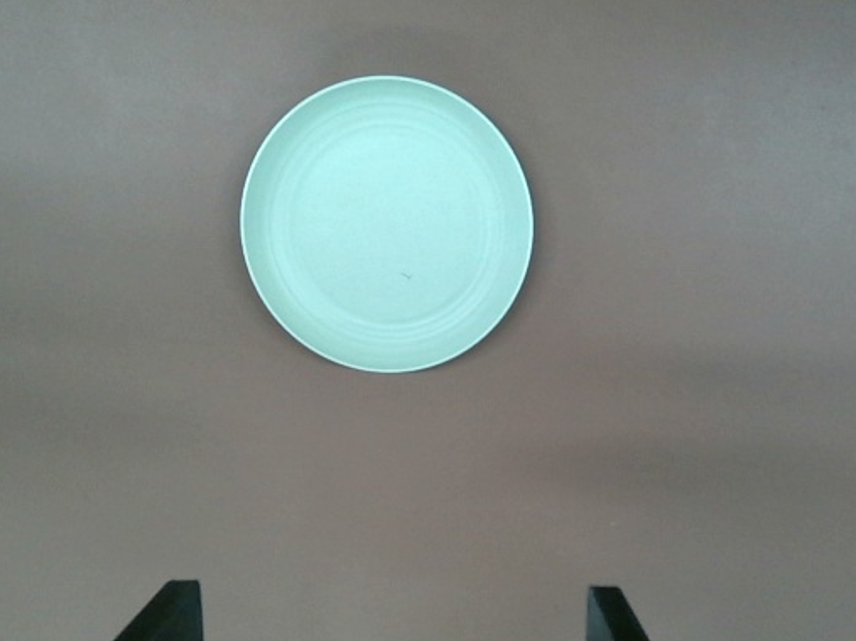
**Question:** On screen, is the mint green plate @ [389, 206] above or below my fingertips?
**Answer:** above

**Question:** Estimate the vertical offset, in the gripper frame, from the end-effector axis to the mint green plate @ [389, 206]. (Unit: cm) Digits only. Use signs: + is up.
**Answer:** 14.0

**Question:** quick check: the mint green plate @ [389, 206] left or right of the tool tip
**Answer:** left

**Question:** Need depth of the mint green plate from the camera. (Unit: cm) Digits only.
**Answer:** 52.2

